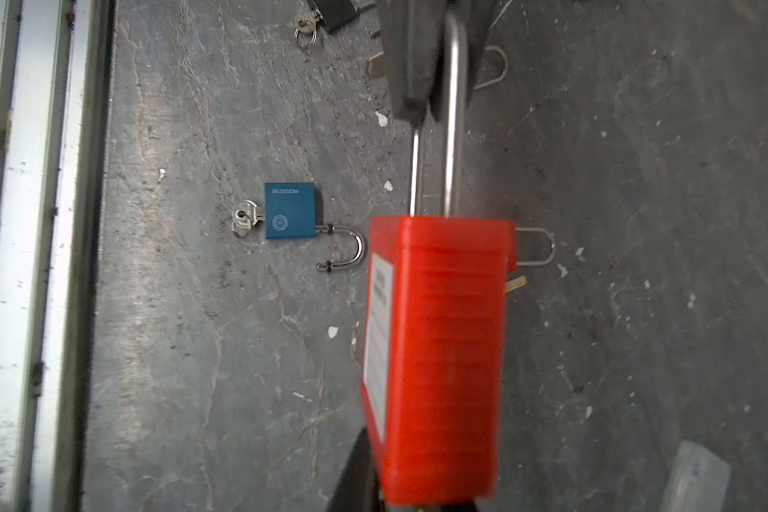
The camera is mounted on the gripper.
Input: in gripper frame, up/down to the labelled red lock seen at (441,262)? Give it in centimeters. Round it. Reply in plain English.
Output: Shift 5 centimeters up to line up.
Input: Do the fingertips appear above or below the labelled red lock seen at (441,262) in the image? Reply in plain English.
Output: In the image, the fingertips are below the labelled red lock seen at (441,262).
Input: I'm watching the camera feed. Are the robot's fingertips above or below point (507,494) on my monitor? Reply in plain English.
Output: In the shot, the robot's fingertips are above point (507,494).
